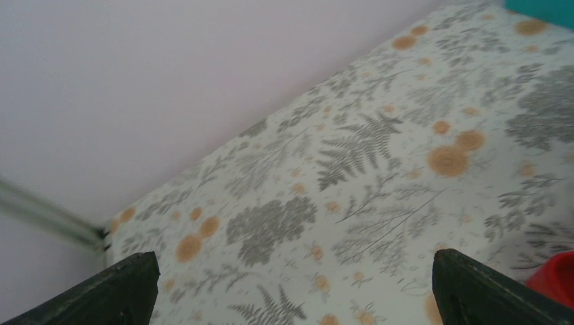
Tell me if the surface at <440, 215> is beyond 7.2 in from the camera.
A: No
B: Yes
B
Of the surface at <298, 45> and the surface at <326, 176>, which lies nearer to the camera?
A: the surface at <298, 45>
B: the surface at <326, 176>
B
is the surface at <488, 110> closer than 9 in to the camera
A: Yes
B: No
B
